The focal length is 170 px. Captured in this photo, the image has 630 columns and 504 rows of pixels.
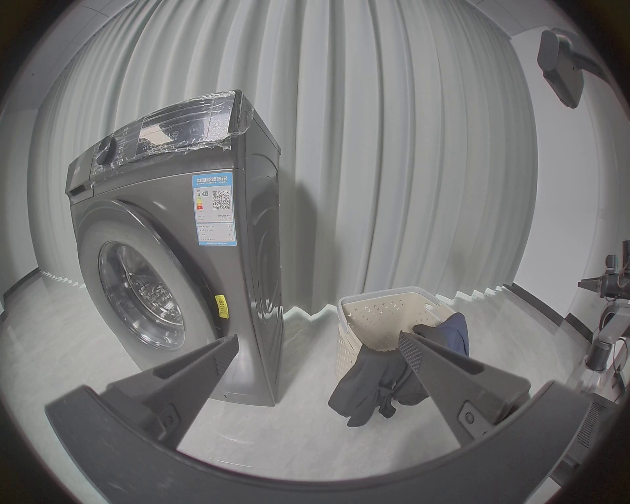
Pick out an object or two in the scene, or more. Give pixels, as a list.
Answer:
- round screw (469, 416)

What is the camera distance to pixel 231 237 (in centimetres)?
24.8

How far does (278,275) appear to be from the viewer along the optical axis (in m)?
0.631

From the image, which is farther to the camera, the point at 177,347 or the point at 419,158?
the point at 419,158

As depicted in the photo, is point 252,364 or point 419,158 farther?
point 419,158

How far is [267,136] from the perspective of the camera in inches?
14.17

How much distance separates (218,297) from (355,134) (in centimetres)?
84.4

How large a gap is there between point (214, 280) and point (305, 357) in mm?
621

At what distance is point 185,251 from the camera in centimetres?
25.0

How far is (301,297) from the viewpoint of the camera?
3.173ft

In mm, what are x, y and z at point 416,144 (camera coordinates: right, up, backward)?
(546, 575, -733)

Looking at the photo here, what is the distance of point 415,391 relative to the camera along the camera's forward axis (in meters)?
0.365

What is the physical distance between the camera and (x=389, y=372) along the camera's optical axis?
0.327m

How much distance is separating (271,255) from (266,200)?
0.156m

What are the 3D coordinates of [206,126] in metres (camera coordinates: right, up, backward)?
(-0.150, 0.176, -0.180)

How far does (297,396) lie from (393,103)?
1359 mm

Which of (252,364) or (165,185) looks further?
(252,364)

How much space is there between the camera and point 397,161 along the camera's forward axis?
725 mm
